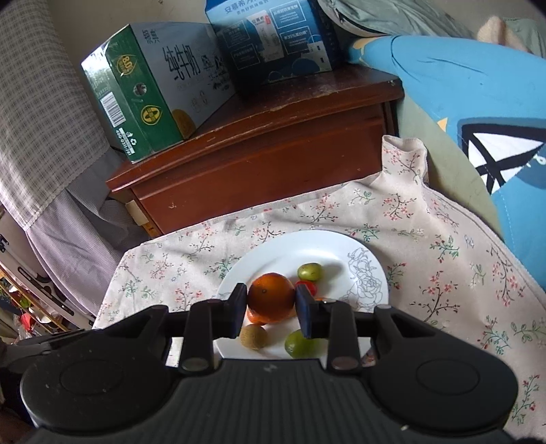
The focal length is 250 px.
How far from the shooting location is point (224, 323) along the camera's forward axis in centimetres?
9.8

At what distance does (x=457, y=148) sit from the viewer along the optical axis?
7.32 inches

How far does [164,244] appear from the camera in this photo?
46.2 centimetres

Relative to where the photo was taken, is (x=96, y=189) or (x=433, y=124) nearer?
(x=433, y=124)

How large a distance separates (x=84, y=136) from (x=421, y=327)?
0.75 meters

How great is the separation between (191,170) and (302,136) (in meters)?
0.17

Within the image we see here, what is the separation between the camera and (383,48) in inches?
10.64

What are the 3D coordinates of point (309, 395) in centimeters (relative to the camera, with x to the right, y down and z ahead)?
(0.9, 3.6, 4.6)

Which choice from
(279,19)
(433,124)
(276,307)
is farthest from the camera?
(279,19)

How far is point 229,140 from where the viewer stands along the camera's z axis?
0.33m

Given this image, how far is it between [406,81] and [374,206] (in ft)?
0.60

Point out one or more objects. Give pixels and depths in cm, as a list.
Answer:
- plate [341, 246]: 30.5 cm

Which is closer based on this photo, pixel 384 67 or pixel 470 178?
pixel 470 178

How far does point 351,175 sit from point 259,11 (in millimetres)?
387

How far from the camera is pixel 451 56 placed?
0.452 ft

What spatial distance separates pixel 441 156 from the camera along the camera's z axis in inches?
9.02

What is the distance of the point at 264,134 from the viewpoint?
0.34 meters

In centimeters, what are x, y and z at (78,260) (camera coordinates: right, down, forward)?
(-52.4, 8.3, 54.9)
